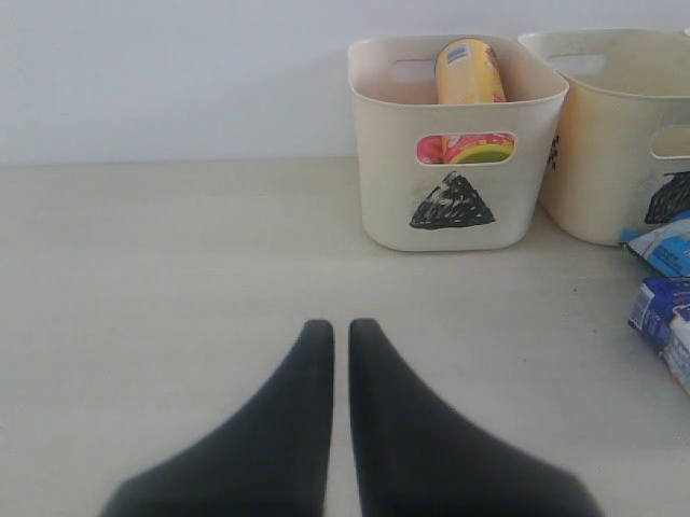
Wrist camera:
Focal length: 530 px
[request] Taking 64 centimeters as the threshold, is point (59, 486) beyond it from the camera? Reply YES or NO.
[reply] NO
